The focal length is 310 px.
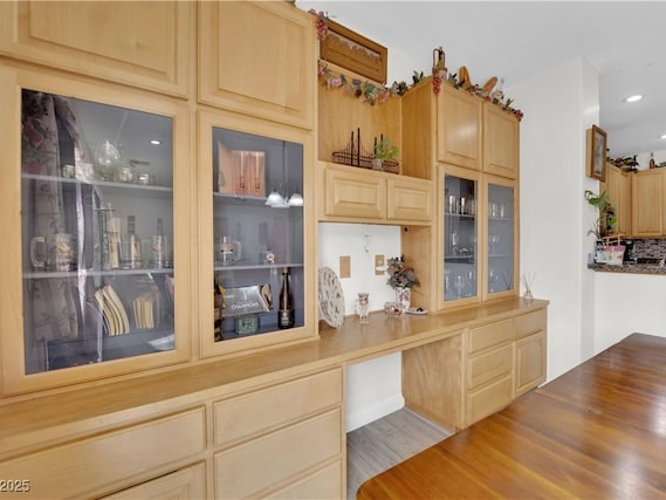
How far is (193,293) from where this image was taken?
4.28 feet

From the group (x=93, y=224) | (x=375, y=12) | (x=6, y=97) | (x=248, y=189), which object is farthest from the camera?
(x=375, y=12)

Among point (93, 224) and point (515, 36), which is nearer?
point (93, 224)

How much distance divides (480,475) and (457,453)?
0.25 feet

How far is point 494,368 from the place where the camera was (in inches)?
88.2

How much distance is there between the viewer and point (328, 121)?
6.74 feet

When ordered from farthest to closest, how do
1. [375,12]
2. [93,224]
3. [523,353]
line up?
[523,353] → [375,12] → [93,224]

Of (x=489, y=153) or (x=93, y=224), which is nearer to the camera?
(x=93, y=224)

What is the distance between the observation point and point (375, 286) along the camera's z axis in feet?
7.74

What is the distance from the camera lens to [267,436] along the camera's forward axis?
127 cm

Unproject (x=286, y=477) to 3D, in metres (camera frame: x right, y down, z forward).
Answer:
(-0.19, 0.95, 1.32)

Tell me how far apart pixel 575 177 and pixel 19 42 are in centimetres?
338

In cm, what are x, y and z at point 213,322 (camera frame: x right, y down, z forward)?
(-52, 32, 137)

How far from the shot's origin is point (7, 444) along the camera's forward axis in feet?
2.84

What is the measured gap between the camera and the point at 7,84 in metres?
1.00

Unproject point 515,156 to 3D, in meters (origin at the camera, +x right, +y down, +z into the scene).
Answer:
(1.65, -0.84, 2.80)

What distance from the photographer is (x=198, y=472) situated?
1.13 metres

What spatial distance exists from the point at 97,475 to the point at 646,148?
701cm

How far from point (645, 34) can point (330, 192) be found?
2659 millimetres

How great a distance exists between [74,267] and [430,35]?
8.43ft

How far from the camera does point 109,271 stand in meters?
1.25

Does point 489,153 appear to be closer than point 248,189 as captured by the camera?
No

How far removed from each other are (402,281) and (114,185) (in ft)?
5.79
